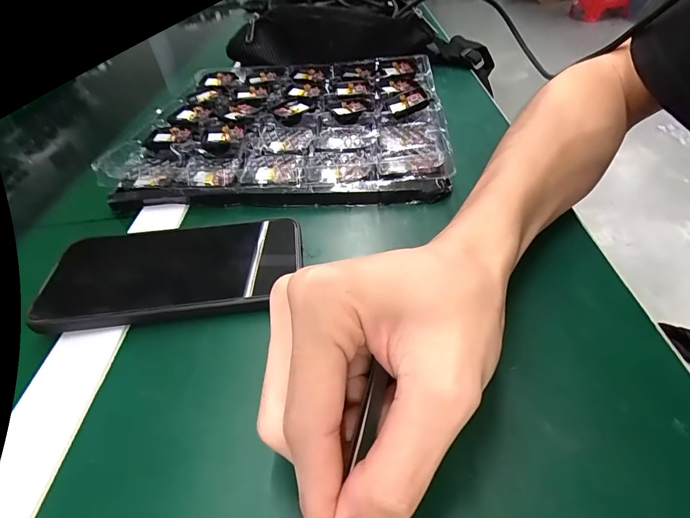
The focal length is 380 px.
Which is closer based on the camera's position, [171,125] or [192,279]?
[192,279]

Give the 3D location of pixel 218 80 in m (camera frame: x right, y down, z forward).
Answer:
(-0.161, -0.227, 0.486)

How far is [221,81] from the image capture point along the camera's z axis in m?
0.490

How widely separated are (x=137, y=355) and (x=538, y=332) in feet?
0.730

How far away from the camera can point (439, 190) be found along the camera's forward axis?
0.977 ft

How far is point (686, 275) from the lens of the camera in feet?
3.817

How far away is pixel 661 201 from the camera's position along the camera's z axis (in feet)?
4.652

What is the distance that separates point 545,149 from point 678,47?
0.111 meters

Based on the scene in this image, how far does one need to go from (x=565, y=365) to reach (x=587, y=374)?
0.010m

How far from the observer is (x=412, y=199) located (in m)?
0.299

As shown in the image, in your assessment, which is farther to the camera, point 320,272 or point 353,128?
point 353,128

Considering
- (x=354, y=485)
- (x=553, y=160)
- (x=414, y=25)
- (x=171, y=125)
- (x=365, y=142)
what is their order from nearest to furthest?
(x=354, y=485), (x=553, y=160), (x=365, y=142), (x=171, y=125), (x=414, y=25)

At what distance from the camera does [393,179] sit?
0.298 m

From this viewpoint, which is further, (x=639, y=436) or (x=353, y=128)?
(x=353, y=128)

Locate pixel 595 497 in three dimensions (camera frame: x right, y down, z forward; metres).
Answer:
(0.101, 0.096, 0.155)

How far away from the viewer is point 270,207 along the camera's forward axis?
1.019 feet

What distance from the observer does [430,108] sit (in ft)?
1.200

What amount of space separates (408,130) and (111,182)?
0.866 ft

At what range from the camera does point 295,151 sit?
13.64 inches

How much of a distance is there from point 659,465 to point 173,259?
280mm

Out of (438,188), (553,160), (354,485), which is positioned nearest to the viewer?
(354,485)

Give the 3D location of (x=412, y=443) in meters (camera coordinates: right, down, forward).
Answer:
(0.022, 0.060, 0.124)
